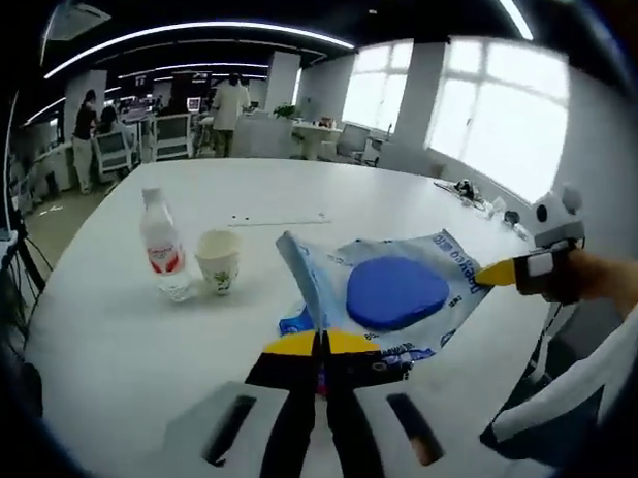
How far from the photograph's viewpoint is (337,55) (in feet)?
12.73

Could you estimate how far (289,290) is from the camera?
35.0 centimetres

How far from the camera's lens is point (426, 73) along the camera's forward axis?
6.784 feet

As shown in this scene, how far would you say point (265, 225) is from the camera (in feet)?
1.64

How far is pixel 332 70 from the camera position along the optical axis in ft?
13.76

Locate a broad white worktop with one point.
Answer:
(119, 340)

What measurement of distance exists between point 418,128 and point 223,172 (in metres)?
2.75

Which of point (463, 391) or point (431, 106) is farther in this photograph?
point (431, 106)

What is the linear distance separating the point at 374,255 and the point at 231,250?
0.663ft

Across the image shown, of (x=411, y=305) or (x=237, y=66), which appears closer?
(x=411, y=305)

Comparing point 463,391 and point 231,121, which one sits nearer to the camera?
point 463,391

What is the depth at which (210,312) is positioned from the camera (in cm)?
27.8

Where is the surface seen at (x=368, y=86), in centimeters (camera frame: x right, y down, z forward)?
(92.3, -288.6, 330.6)

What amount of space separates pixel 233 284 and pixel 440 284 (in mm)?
282

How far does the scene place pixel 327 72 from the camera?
439.2 cm

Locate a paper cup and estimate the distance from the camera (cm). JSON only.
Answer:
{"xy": [217, 261], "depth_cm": 26.3}

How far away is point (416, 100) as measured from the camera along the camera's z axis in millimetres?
2381

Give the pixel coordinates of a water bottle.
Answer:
(163,243)

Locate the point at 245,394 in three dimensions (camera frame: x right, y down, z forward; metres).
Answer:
(-0.025, 0.053, 0.057)

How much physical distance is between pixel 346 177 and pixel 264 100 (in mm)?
5225
